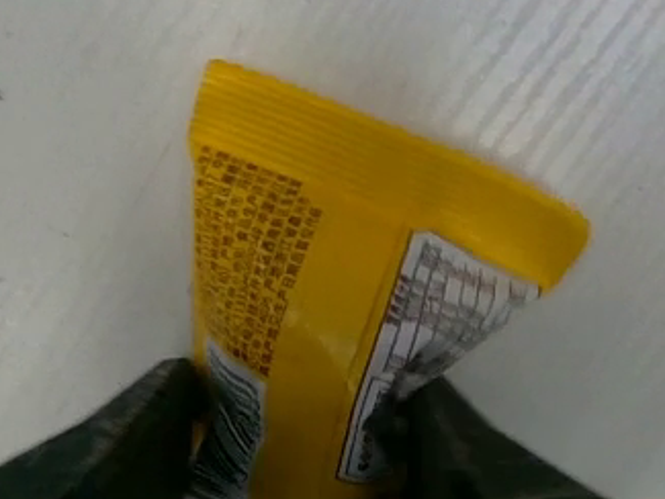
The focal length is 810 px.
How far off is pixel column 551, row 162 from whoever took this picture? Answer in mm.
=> About 138 mm
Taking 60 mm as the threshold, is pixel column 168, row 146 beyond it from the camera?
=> Yep
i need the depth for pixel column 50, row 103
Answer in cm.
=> About 13.5 cm
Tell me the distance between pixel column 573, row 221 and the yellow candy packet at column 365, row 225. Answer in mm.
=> About 39 mm
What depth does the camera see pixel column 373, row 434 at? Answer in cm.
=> About 13.2 cm
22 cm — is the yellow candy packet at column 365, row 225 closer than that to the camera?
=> Yep
